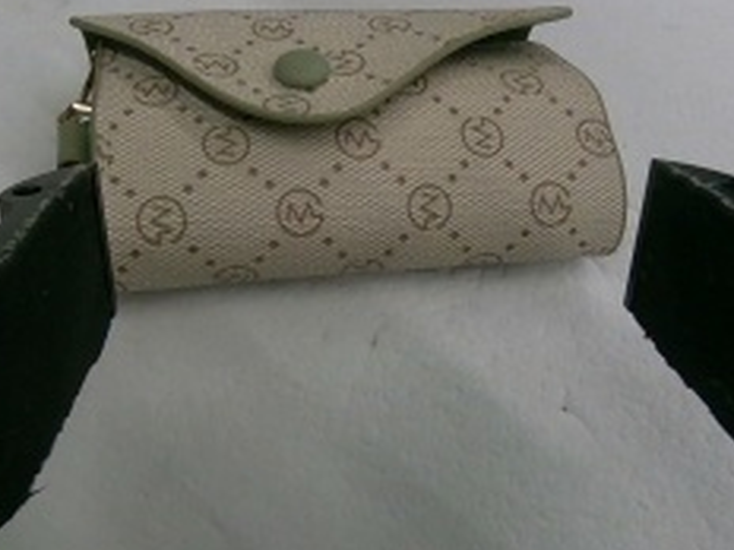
What depth does the camera see the beige monogrammed key pouch at?
(A) 0.8 in
(B) 1.4 in
(C) 4.9 in
(D) 2.6 in
Answer: (C)
Give the true size of the beige monogrammed key pouch along its longest axis.
(A) 13.5 in
(B) 7.5 in
(C) 2.3 in
(D) 4.2 in
Answer: (D)
